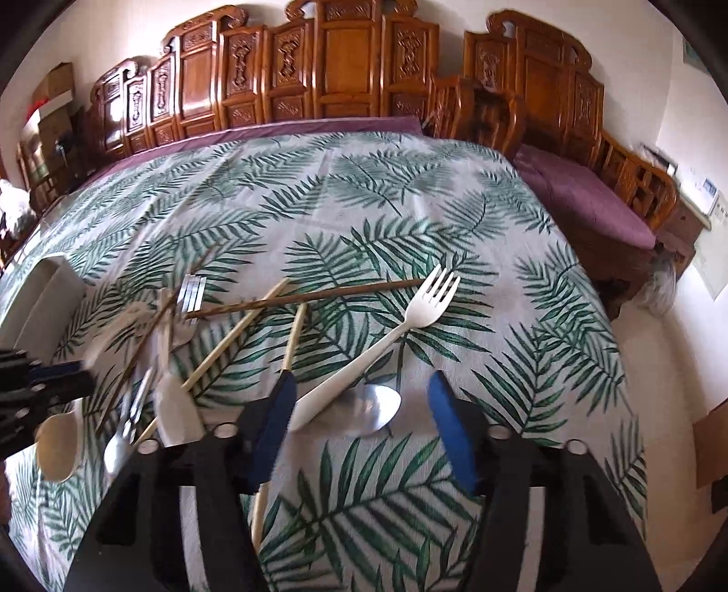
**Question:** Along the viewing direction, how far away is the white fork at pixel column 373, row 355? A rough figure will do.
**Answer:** 17cm.

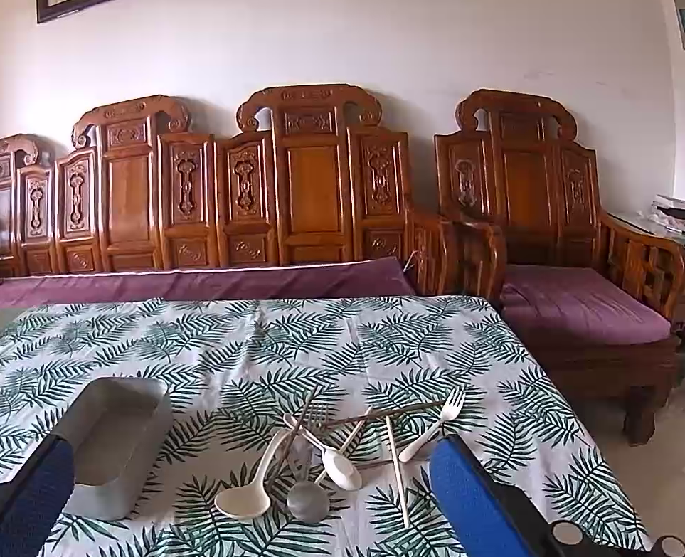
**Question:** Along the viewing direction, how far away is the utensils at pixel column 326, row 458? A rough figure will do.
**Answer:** 46cm.

